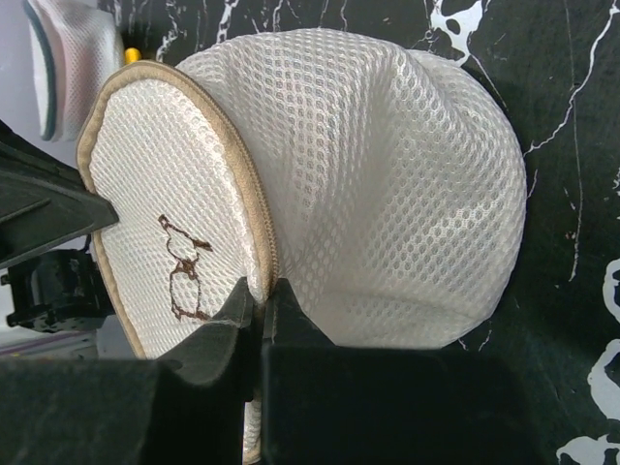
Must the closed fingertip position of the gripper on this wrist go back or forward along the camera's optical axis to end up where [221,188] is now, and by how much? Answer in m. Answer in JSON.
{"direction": "back", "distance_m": 0.018}

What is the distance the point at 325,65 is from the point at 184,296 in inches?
4.22

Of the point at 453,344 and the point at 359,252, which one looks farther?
the point at 453,344

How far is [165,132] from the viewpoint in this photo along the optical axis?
14.7cm

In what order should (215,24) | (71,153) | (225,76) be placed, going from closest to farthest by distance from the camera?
(225,76) < (215,24) < (71,153)

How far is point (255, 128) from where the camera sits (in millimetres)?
128

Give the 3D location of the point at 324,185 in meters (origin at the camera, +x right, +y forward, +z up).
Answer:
(0.004, 0.135, 0.015)

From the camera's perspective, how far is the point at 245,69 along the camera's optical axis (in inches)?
5.31

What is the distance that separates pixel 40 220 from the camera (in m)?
0.21

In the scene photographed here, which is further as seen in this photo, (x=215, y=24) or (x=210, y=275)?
(x=215, y=24)

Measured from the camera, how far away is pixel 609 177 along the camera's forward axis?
165 millimetres

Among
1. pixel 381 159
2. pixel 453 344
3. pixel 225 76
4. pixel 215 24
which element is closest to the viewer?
pixel 225 76

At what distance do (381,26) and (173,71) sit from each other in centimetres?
14.8

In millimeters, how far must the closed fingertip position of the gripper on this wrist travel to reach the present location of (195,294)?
38

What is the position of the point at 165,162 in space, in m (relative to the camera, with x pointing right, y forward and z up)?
(-0.054, 0.154, 0.026)

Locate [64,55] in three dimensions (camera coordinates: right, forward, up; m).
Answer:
(-0.274, 0.452, 0.198)

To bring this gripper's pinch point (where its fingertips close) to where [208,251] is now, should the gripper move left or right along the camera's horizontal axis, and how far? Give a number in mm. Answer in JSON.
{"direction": "left", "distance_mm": 21}

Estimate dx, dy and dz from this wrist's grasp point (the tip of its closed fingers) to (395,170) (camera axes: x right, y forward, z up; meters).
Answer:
(0.048, 0.009, 0.042)

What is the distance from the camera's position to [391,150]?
6.13 inches

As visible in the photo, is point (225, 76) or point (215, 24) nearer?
point (225, 76)

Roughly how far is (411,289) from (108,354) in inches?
24.57

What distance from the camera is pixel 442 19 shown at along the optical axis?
210 millimetres

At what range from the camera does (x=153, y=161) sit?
0.16 m

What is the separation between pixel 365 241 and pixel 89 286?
0.38 metres

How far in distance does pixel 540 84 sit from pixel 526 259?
7.4 cm

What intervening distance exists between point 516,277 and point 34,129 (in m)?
0.70

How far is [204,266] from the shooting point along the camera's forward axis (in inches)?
6.24
